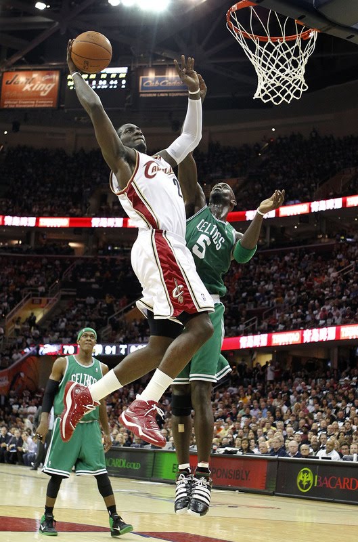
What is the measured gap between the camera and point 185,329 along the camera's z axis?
4445mm

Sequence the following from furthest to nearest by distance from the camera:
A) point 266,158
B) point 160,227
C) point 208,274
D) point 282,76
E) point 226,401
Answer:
point 266,158, point 226,401, point 282,76, point 208,274, point 160,227

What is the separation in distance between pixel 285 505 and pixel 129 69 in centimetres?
1960

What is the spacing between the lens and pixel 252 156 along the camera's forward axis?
115 feet

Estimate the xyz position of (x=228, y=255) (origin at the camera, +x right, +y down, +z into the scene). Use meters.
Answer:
(0.40, -0.12, 5.61)

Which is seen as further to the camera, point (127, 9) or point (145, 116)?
point (145, 116)

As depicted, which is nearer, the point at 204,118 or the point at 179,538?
the point at 179,538

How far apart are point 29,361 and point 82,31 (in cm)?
1478

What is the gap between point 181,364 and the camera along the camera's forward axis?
14.3 feet

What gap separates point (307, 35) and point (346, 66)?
2286cm

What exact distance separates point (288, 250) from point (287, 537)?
25872 mm

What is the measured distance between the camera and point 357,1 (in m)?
5.80

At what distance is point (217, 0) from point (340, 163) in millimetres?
9331

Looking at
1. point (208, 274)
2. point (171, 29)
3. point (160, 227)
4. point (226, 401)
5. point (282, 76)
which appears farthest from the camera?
point (171, 29)

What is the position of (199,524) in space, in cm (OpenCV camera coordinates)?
(21, 257, 702)

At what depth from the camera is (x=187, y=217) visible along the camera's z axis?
19.2ft

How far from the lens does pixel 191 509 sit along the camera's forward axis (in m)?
4.54

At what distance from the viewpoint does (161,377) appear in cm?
436

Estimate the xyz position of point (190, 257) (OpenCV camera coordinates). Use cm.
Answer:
(8, -9, 463)

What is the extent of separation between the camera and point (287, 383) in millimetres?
22172

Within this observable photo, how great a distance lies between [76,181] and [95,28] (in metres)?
10.8

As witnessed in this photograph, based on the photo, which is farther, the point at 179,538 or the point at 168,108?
the point at 168,108

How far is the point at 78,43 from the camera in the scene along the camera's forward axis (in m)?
5.06
